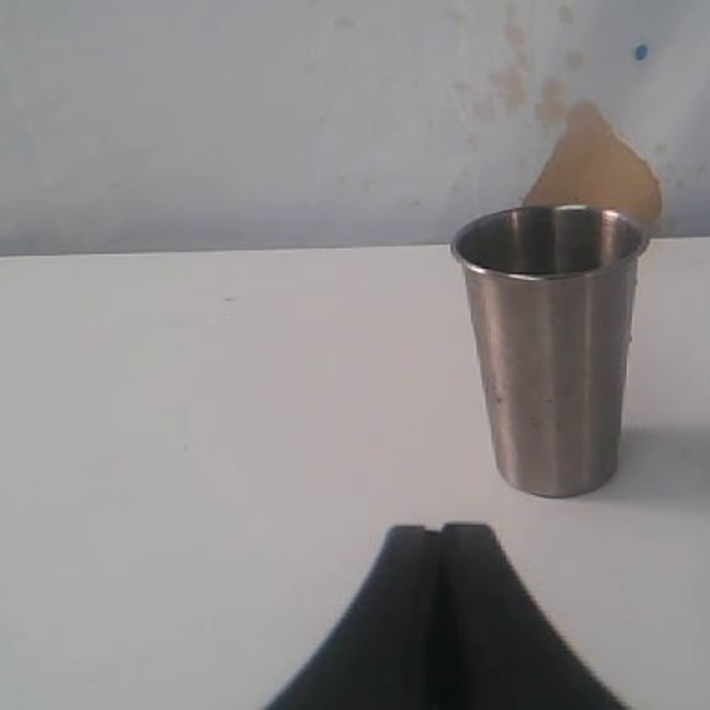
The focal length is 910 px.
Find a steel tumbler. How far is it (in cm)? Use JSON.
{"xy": [551, 355], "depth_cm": 37.4}
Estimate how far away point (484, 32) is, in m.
0.689
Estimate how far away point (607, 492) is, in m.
0.431
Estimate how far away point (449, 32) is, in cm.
69.2
